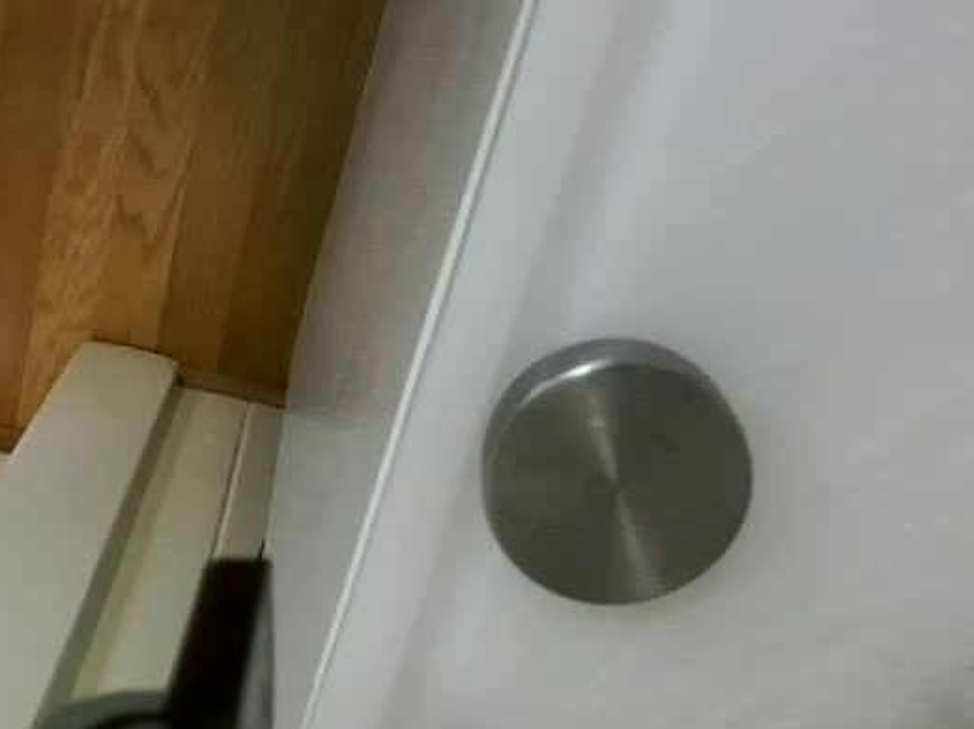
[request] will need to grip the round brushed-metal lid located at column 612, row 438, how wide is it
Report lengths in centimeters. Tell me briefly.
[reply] Somewhere near 4.4 centimeters.
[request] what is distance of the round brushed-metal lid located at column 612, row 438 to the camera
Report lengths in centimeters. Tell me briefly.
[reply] It's 22.5 centimeters away.
